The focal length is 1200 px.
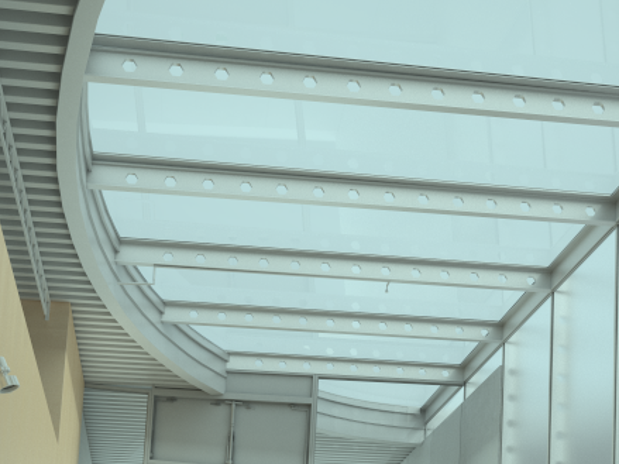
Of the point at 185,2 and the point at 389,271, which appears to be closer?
the point at 185,2

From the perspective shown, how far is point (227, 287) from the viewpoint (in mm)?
13092

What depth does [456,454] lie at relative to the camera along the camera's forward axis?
1514 cm

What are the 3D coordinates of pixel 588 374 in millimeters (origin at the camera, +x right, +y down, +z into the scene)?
(2542, 1234, 10962)

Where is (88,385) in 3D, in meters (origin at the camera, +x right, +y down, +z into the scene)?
(-2.67, 1.82, 14.80)

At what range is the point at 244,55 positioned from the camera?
890cm

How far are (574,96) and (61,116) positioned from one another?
11.8 ft

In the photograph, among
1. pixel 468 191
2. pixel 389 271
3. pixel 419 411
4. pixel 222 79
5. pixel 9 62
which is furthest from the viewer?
pixel 419 411

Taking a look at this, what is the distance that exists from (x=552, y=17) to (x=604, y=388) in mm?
3496

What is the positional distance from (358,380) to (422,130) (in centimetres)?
606

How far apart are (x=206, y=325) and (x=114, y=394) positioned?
198 centimetres

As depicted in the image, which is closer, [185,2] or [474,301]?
[185,2]

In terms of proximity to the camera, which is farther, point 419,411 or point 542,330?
point 419,411

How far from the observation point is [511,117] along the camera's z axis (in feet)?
30.0

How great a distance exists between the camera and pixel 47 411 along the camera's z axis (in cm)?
1026

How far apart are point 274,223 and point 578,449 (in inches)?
137

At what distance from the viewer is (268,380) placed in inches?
598

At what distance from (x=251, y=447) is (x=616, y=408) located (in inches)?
233

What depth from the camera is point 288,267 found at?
39.7 feet

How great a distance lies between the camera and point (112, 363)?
46.1 ft

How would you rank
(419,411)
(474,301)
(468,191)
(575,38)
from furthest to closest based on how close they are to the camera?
(419,411)
(474,301)
(468,191)
(575,38)

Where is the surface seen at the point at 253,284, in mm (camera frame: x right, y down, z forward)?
(-589, 545, 12998)

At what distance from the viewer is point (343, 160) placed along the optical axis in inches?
407
